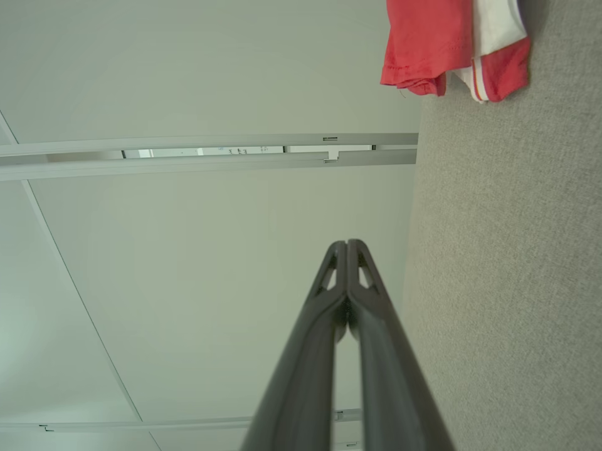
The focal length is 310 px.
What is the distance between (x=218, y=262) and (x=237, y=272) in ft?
0.19

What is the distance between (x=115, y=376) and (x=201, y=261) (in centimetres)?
54.1

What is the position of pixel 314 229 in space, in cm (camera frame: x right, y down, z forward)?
(3.7, 1.0, 82.5)

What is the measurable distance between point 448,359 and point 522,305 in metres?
0.15

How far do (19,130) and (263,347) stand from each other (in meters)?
0.84

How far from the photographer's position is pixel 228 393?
108.0cm

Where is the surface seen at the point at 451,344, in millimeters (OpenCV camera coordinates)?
(154, 122, 303)

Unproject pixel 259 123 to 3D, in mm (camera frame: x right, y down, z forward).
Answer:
(-95, -238, 729)

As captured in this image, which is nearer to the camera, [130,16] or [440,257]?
[440,257]

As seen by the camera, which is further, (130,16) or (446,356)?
(130,16)

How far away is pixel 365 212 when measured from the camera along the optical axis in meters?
0.80

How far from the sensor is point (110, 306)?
92.4cm

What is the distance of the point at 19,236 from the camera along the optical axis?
2.744 feet

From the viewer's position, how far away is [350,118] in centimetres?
72.1

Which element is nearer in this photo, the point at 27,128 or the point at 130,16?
the point at 130,16

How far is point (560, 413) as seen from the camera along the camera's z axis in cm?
16.0

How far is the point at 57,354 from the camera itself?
100.4 cm

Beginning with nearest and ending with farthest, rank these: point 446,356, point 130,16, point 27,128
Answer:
point 446,356
point 130,16
point 27,128

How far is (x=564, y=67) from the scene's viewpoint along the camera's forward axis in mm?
148

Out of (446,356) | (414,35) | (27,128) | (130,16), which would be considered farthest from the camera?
(27,128)

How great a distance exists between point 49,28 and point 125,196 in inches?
14.58

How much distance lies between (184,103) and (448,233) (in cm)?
64.3

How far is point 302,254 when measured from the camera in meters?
0.85
